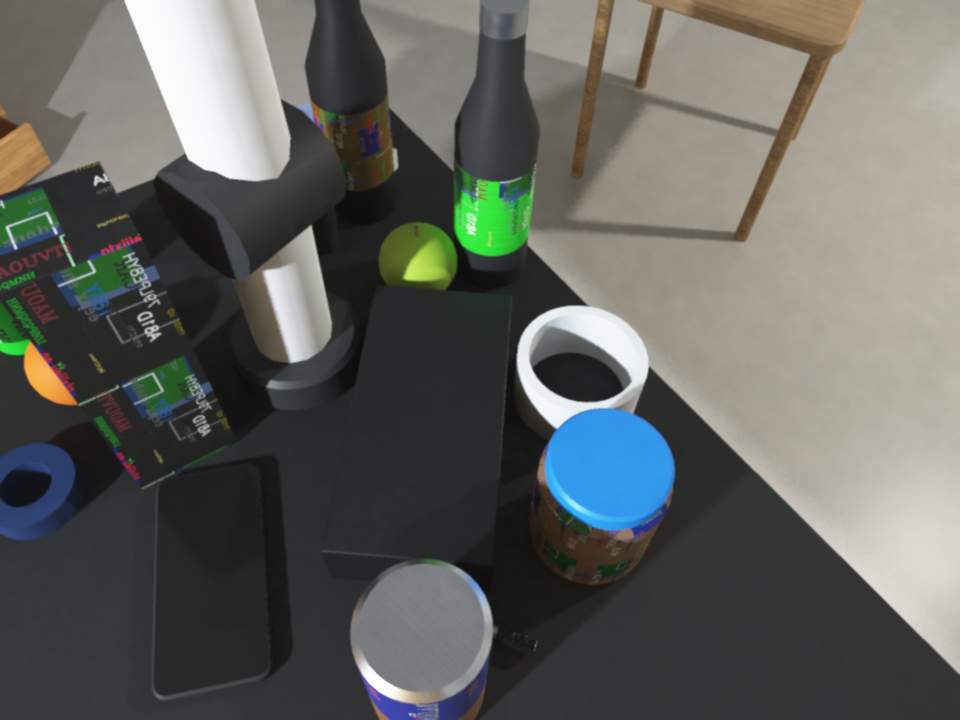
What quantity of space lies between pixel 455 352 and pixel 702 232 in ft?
3.992

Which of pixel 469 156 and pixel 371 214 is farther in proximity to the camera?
pixel 371 214

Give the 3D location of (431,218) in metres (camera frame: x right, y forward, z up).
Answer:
(-0.043, 0.676, 0.125)

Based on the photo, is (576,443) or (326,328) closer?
(576,443)

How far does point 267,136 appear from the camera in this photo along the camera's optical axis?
397mm

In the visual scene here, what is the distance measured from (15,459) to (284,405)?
176mm

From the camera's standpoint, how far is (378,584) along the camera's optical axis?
1.192ft

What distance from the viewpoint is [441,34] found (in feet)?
6.597

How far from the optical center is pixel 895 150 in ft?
5.881

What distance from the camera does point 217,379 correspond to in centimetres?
57.2

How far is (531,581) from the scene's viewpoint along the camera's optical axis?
49.1 centimetres

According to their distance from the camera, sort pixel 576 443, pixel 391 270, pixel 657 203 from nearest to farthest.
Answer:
pixel 576 443
pixel 391 270
pixel 657 203

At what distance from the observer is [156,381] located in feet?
1.484

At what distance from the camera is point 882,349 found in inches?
57.25

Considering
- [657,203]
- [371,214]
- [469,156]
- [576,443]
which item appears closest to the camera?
[576,443]

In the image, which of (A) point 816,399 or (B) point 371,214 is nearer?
(B) point 371,214

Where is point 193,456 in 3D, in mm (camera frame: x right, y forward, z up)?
(-196, 525, -66)

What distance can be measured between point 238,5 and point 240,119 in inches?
2.11

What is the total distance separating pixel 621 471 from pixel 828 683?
188 millimetres

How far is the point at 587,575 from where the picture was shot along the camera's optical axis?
0.472 m

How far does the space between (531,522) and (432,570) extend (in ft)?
0.441

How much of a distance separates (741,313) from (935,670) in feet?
3.579

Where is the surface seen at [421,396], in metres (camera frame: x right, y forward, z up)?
(-0.039, 0.514, -0.024)
